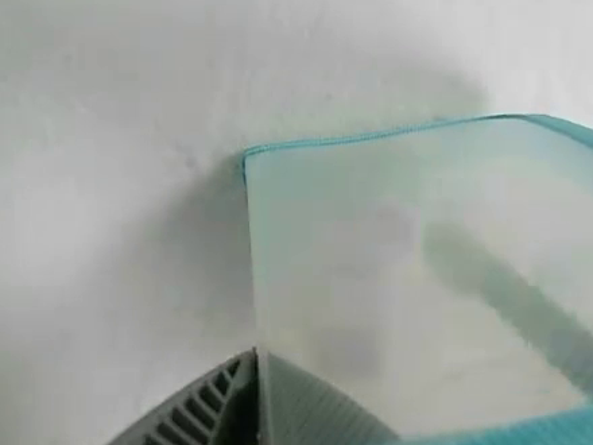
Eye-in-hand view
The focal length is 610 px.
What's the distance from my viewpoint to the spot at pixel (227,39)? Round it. Roughly 28 cm.
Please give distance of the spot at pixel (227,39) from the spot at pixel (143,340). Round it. Straight line: 14 cm.
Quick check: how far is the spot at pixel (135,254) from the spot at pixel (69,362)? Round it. roughly 6 cm
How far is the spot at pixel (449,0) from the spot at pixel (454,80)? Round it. About 4 cm, straight-line.
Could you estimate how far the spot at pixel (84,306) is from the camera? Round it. About 27 cm.
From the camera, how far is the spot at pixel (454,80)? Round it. Estimated at 28 cm.
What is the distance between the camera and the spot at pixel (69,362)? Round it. The camera is 27 cm from the spot at pixel (69,362).
